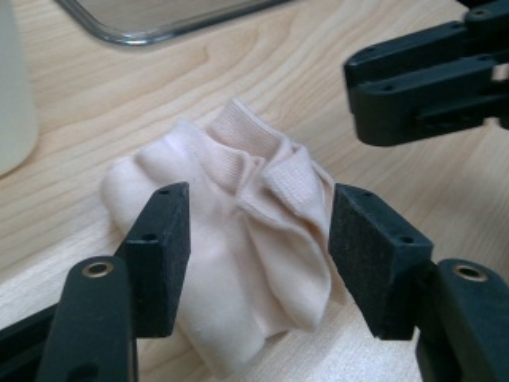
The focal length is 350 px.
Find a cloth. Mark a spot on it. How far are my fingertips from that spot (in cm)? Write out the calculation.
Where the fingertips would meet: at (257, 214), depth ≈ 11.4 cm
Cloth: at (240, 239), depth ≈ 11.9 cm
Ahead = object depth − fingertip depth = 11.9 − 11.4 = 0.5 cm
Right of the fingertips ≈ -0.5 cm
Down from the fingertips ≈ 0.9 cm
Straight-line distance = √(ahead² + right² + down²) = √(0.5² + (-0.5)² + 0.9²) = 1.1 cm
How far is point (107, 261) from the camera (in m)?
0.07
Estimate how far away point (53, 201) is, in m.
0.15
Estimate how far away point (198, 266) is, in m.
0.11
